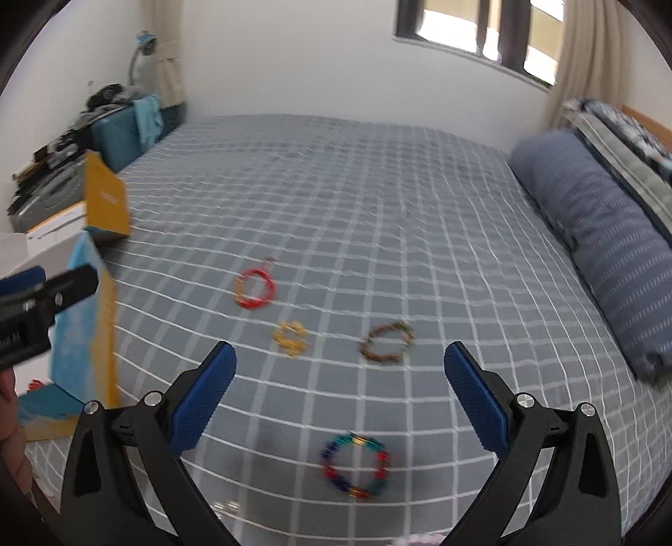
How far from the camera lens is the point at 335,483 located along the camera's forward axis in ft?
0.569

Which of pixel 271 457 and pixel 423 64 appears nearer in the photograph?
pixel 271 457

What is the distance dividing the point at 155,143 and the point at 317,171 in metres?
0.832

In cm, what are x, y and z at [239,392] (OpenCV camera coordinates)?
(-10.6, 12.0, 22.8)

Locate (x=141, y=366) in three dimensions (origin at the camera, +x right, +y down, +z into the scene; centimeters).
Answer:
(-23.7, 11.0, 22.1)

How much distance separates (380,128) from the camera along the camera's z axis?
866 millimetres

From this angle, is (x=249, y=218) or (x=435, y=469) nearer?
(x=435, y=469)

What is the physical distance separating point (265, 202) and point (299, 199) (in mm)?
74

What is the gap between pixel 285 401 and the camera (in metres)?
0.227

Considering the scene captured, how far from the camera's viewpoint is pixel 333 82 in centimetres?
82.8

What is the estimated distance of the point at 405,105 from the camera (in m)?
0.854

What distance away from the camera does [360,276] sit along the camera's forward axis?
0.374m

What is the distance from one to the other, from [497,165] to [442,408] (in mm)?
903

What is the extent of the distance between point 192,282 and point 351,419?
0.280 meters

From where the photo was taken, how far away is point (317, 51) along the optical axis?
73.9 centimetres

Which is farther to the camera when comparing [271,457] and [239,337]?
[239,337]

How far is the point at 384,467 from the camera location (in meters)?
0.186

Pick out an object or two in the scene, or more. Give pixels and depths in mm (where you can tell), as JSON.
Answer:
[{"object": "teal suitcase", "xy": [118, 139]}, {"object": "multicoloured bracelet", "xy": [356, 465]}, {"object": "blue striped pillow", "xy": [597, 235]}, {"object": "grey checked bed", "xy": [378, 202], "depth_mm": 553}, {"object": "small yellow bracelet", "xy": [289, 343]}, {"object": "red bracelet", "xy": [255, 289]}]
